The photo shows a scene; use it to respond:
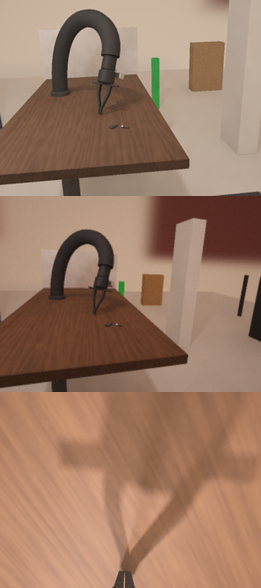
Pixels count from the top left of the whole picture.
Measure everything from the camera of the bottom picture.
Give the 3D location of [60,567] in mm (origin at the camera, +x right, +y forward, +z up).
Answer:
(-53, 148, -59)

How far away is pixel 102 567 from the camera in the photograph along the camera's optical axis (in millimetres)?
145

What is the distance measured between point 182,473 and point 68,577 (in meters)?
0.117

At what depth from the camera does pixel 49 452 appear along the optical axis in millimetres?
115

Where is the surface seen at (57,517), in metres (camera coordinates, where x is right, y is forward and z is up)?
(-0.050, 0.132, -0.019)

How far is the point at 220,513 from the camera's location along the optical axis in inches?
4.80

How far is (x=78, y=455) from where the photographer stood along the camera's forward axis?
0.375 ft

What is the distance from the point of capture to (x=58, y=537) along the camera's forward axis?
0.451ft

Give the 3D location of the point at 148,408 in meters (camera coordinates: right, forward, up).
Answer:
(0.010, 0.102, 0.043)

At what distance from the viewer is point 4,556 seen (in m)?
0.147

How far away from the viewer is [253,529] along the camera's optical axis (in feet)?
0.409

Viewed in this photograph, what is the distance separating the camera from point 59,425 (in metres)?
0.109

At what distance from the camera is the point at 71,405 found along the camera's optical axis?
4.12 inches
